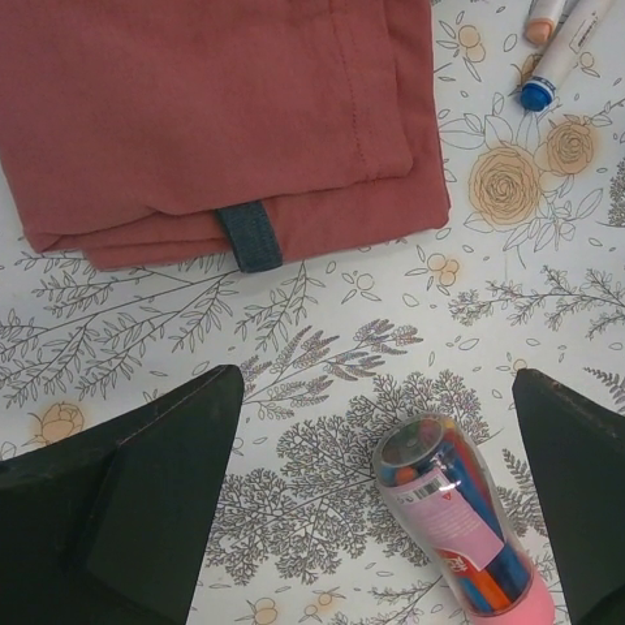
the pens seen at (559,59) lateral offset from the fingertips	8.3 cm right
sensor-to-pens seen at (559,59) distance	23.6 cm
